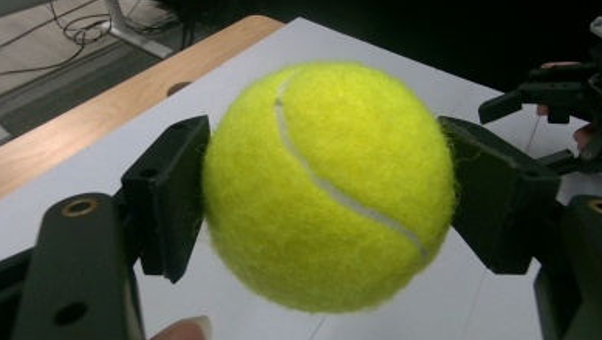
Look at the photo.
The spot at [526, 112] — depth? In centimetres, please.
I'd say 44.0 centimetres.
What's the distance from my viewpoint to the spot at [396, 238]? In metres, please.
I'd estimate 0.078 metres.
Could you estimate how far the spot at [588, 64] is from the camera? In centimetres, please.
31.2 centimetres, roughly.
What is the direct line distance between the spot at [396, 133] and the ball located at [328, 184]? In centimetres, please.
Around 2.1 centimetres.
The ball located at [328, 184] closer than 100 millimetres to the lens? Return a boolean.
True
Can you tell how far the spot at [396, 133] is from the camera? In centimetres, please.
Somewhere near 8.0 centimetres.
